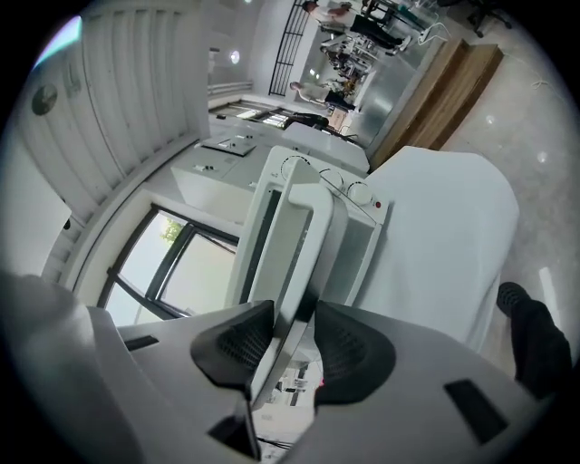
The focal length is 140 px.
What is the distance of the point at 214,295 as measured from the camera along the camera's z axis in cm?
111.4

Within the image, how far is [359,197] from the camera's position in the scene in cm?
23.2

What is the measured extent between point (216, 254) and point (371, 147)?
2.253 meters

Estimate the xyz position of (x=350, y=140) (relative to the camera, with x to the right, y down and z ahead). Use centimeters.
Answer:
(103.0, -163.9, 210.1)

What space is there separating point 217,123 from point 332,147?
7.928ft

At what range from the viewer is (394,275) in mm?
205

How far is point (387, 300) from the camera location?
0.655ft

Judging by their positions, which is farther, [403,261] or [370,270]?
[370,270]

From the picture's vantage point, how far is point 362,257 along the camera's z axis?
267mm

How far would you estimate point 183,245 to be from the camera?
117.8 centimetres

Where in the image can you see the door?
(304,227)

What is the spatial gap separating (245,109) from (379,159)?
4.974 metres

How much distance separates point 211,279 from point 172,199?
0.869 m

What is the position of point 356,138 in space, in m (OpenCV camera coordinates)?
(1.114, -1.644, 2.004)

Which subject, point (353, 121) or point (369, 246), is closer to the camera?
point (369, 246)

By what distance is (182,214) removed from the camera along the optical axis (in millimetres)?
1231

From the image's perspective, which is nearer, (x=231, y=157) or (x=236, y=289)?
(x=236, y=289)

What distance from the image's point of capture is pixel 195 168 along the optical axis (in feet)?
2.537
